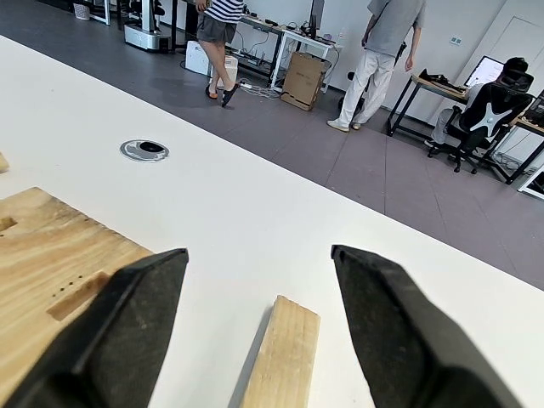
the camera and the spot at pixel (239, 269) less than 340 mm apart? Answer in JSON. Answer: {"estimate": true}
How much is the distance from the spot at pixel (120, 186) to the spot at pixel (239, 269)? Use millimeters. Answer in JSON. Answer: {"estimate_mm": 154}
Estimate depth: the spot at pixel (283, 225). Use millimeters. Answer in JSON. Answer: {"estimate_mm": 293}
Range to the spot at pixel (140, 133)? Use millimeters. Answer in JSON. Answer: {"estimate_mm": 348}
